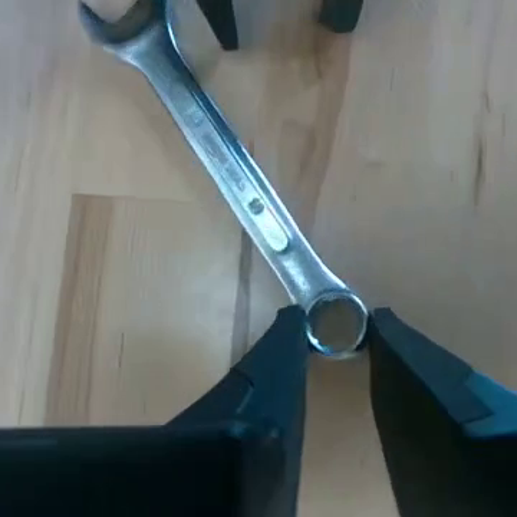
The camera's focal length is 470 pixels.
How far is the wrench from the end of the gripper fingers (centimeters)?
8.6 cm
